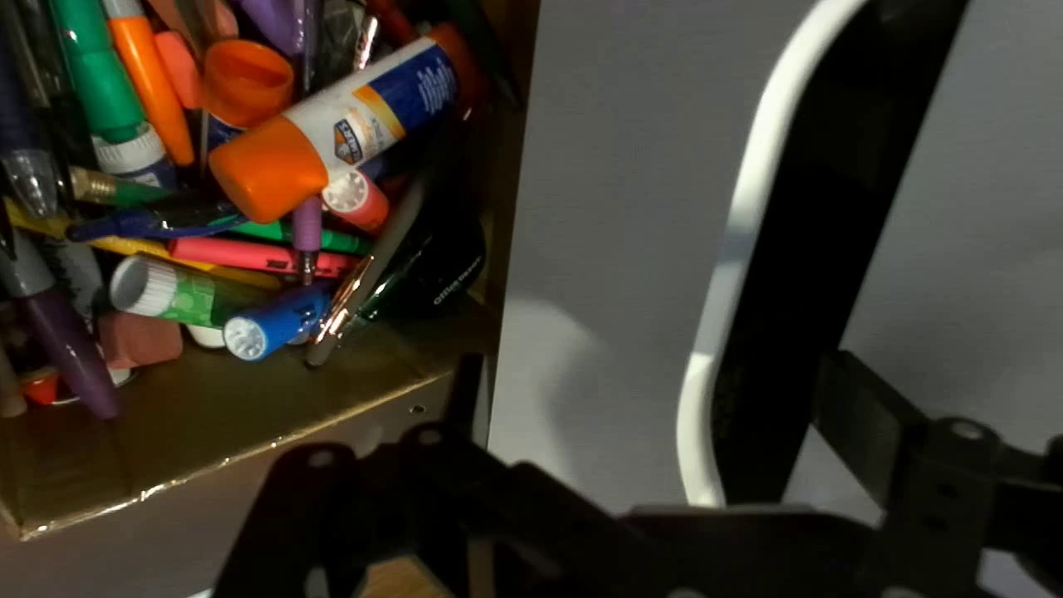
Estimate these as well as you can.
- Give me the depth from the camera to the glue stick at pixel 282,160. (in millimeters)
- Somewhere near 192mm.
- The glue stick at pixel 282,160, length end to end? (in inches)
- I'd put the glue stick at pixel 282,160 at 3.9in.
